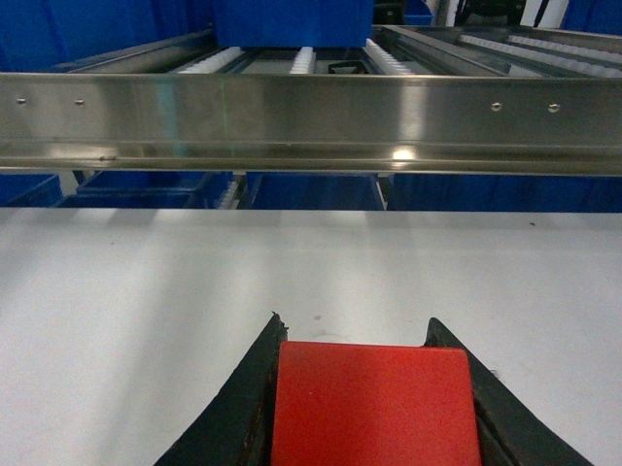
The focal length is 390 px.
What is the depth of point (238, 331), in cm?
36.5
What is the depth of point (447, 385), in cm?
7.5
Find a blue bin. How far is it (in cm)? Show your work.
Pixel: (247, 23)
Edge pixels: (215, 23), (371, 23)
Size in pixels = 371 − 215 = 156 px
Physical size ≈ 32.4 cm
Distance from the camera = focal length × physical size ÷ size in pixels = 390 × 32.4 ÷ 156 = 81.0 cm
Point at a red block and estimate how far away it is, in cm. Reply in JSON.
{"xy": [360, 405], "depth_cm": 6.6}
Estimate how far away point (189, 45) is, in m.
0.755
